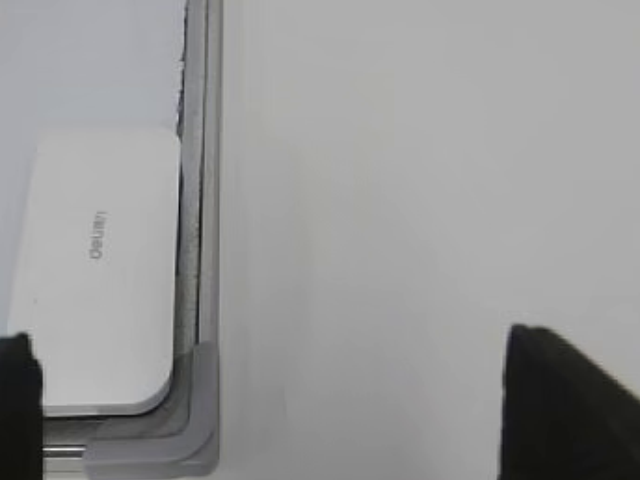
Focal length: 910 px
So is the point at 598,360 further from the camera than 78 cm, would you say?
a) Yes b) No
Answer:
b) No
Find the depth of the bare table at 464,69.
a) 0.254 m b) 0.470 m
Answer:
b) 0.470 m
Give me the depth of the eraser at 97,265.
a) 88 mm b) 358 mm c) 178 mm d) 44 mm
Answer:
b) 358 mm
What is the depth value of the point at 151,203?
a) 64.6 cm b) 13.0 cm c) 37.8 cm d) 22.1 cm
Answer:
c) 37.8 cm
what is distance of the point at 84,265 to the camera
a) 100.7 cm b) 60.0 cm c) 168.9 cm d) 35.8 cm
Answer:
d) 35.8 cm
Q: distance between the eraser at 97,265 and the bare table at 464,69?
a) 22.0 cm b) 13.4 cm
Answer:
a) 22.0 cm
